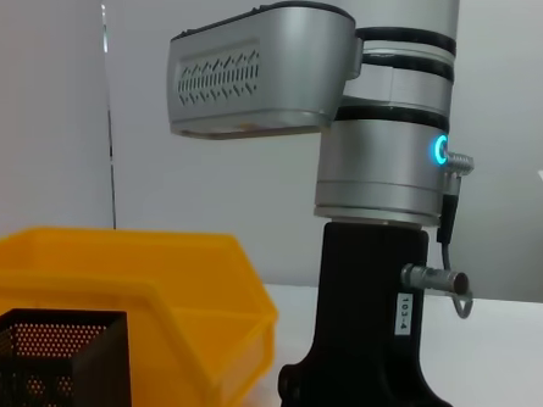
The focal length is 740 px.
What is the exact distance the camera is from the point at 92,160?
864mm

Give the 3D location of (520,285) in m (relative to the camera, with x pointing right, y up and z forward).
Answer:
(0.867, -0.287, 2.671)

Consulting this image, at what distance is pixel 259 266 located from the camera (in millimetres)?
886

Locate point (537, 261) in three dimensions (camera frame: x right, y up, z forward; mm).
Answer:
(915, -199, 2639)

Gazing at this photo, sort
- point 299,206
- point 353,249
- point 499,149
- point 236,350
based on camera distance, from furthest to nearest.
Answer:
point 499,149, point 299,206, point 236,350, point 353,249

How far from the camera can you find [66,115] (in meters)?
0.81

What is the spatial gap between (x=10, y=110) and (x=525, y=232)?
7.310 ft

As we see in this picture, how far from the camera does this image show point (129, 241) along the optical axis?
1.896ft

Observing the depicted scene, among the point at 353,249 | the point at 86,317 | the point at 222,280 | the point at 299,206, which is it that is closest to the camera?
the point at 353,249

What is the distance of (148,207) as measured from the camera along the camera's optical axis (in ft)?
2.98

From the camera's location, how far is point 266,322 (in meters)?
0.54

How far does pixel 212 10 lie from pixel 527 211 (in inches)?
79.51

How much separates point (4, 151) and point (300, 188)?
0.33m

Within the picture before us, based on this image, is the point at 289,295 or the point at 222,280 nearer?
the point at 222,280

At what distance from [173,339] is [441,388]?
239 mm

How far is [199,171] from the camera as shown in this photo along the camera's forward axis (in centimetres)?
88.5

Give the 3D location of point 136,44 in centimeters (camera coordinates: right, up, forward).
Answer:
(-16.1, 19.0, 87.6)

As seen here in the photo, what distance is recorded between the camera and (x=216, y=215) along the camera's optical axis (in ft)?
2.91

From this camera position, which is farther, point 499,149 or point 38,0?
point 499,149

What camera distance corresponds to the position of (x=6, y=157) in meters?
0.71

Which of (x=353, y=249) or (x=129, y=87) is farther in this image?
(x=129, y=87)

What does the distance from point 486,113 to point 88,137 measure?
2.00m

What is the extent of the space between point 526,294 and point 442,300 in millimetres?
2015
